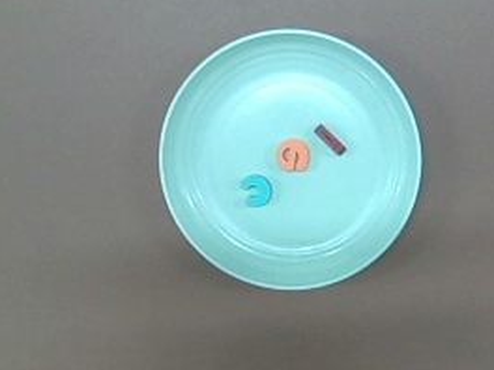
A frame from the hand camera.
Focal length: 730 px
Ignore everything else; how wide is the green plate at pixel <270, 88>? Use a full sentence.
In reality, the green plate at pixel <270, 88> is 196 mm wide.

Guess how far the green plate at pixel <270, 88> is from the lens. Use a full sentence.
The distance between the lens and the green plate at pixel <270, 88> is 557 mm.

